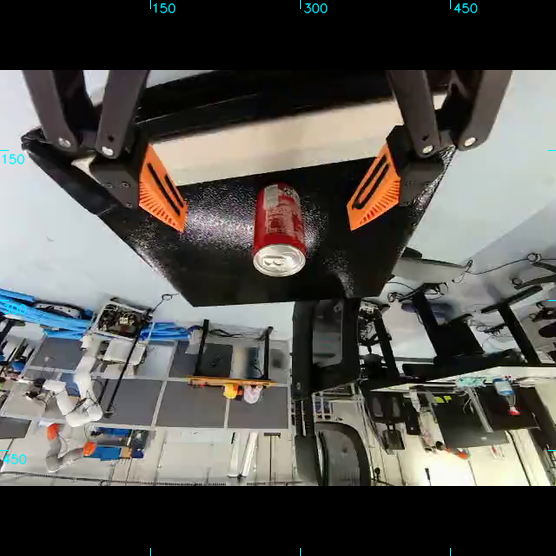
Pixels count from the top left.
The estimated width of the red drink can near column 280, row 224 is 2.2 in.
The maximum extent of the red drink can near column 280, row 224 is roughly 4.6 in.
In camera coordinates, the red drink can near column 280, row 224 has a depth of 8.7 in.
